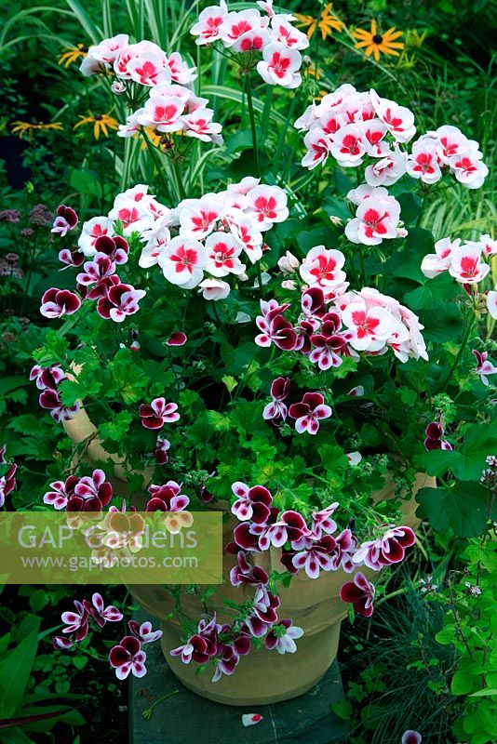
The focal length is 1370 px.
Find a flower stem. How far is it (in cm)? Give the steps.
Position in the image: (252, 124)
Edges: (247, 75), (259, 178)
Apparent size = sqrt((259 - 247)^2 + (178 - 75)^2) = 104 px
Real size ≈ 10.7 cm
Depth = focal length * real size / apparent size = 1370 * 10.7 / 104 = 141.0 cm
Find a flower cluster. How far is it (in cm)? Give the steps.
Position in the image: (180, 242)
Edges: (77, 277), (288, 210)
Apparent size = sqrt((288 - 77)^2 + (277 - 210)^2) = 221 px
Real size ≈ 21.0 cm
Depth = focal length * real size / apparent size = 1370 * 21.0 / 221 = 130.2 cm
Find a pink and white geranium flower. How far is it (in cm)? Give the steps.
Position in the image: (374, 219)
Edges: (354, 242), (394, 198)
Apparent size = sqrt((394 - 354)^2 + (242 - 198)^2) = 59 px
Real size ≈ 5.7 cm
Depth = focal length * real size / apparent size = 1370 * 5.7 / 59 = 132.4 cm
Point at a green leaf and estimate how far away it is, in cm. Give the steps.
Position in the image: (455, 508)
Edges: (417, 501), (486, 512)
Apparent size = sqrt((486 - 417)^2 + (512 - 501)^2) = 70 px
Real size ≈ 6.9 cm
Depth = focal length * real size / apparent size = 1370 * 6.9 / 70 = 135.0 cm
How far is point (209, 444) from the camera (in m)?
1.345
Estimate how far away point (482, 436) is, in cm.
133.0
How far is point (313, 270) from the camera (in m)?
1.306
